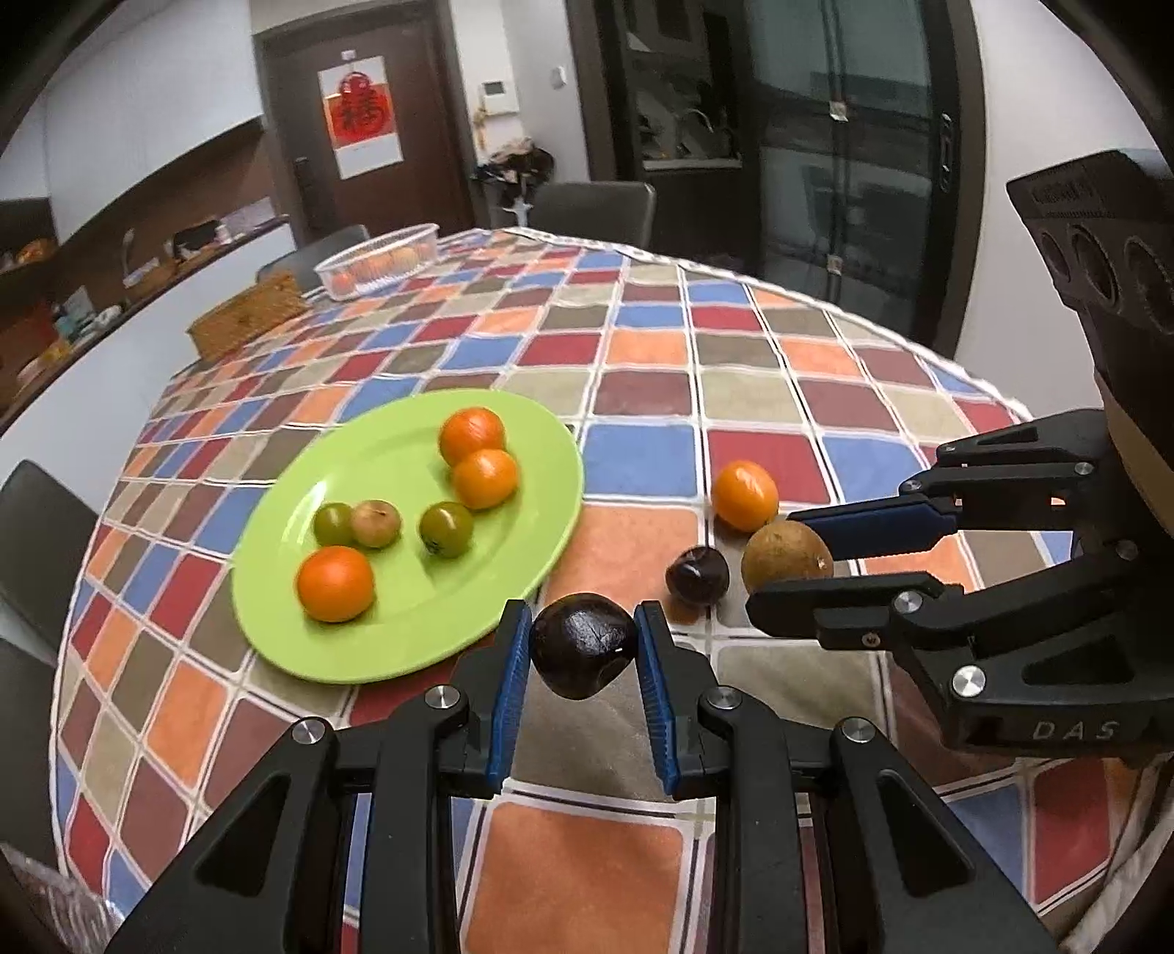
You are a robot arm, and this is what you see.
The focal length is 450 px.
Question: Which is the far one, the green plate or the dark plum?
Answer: the green plate

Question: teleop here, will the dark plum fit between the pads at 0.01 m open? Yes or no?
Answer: no

